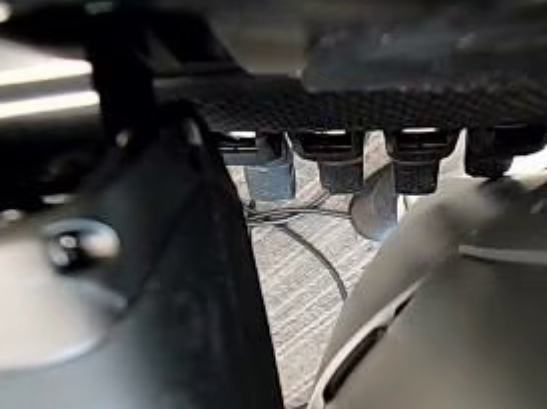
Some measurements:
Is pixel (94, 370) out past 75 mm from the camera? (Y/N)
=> N.
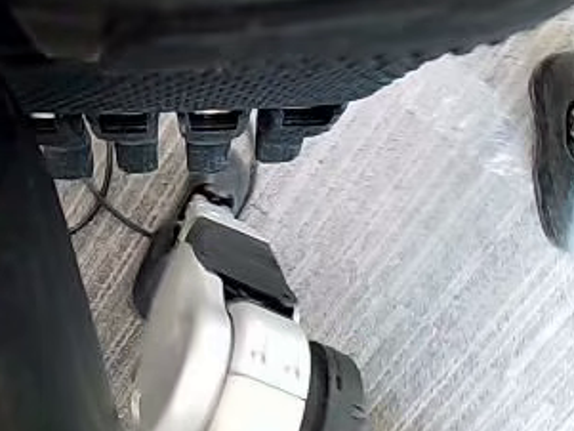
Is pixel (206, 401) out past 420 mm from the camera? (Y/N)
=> N.
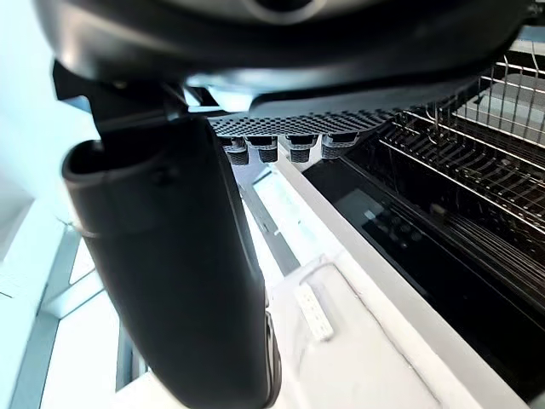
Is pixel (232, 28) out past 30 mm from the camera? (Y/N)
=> Y.
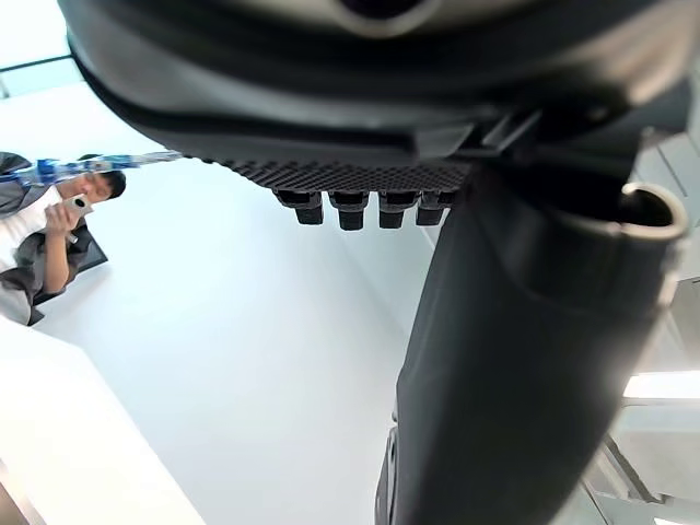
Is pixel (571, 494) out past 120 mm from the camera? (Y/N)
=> N.
